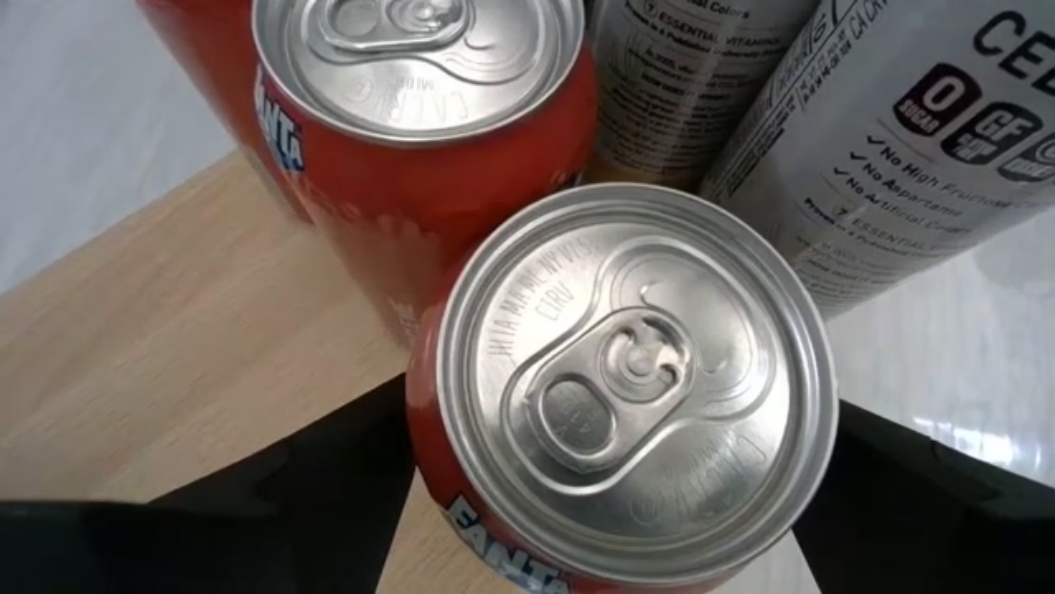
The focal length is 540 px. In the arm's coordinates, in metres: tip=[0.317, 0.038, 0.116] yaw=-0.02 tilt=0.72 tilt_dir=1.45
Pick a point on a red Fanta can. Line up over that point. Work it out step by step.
Red Fanta can: pixel (635, 388)
Going straight down, the gripper lands at: (581, 395)
Offset right in the picture ≈ 0.001 m
Offset up in the picture ≈ -0.007 m
Picture right, in the arm's axes = (cos(yaw), sin(yaw)) = (cos(-0.02), sin(-0.02)) = (1.000, -0.020)
Picture up, in the arm's axes = (-sin(yaw), cos(yaw)) = (0.020, 1.000)
Move = offset right · picture right + offset up · picture up = 0.001 · (1.000, -0.020) + (-0.007) · (0.020, 1.000) = (0.001, -0.007) m
Goal = tip + move = (0.317, 0.038) + (0.001, -0.007) = (0.318, 0.031) m
Length of the move = √(0.001² + (-0.007)²) = 0.007 m
Lined up before the move (within 0.02 m)? 0.007 < 0.02, so yes
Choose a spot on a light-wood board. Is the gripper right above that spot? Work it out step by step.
Light-wood board: pixel (182, 314)
Going straight down, the gripper lands at: (581, 395)
Offset right in the picture ≈ -0.128 m
Offset up in the picture ≈ 0.043 m
Picture right, in the arm's axes = (cos(yaw), sin(yaw)) = (cos(-0.02), sin(-0.02)) = (1.000, -0.020)
Picture up, in the arm's axes = (-sin(yaw), cos(yaw)) = (0.020, 1.000)
Move = offset right · picture right + offset up · picture up = -0.128 · (1.000, -0.020) + 0.043 · (0.020, 1.000) = (-0.127, 0.046) m
Goal = tip + move = (0.317, 0.038) + (-0.127, 0.046) = (0.190, 0.084) m
Length of the move = √((-0.127)² + 0.046²) = 0.135 m
Lined up (within 0.02 m)? 0.135 ≥ 0.02, so no
